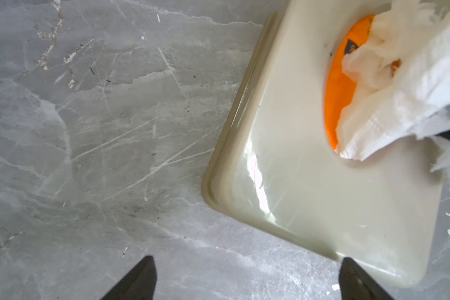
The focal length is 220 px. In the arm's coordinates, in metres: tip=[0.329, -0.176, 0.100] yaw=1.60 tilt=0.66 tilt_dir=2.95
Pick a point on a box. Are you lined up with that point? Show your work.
Box: pixel (331, 171)
Spot straight below the gripper: (225, 228)
Gap right in the image ~ 0.044 m
Gap up in the image ~ 0.040 m
Image right, in the arm's axes = (cos(yaw), sin(yaw)) = (cos(1.60), sin(1.60)) = (-0.029, 1.000)
Image up, in the arm's axes = (-sin(yaw), cos(yaw)) = (-1.000, -0.029)
Move = gap right * image right + gap up * image up = 0.044 * (-0.029, 1.000) + 0.040 * (-1.000, -0.029) = (-0.041, 0.043) m
Target = tip + move = (0.329, -0.176) + (-0.041, 0.043) = (0.288, -0.133) m
Distance to move = sqrt((-0.041)**2 + 0.043**2) = 0.059 m
Lined up (within 0.02 m)? 0.059 >= 0.02, so no
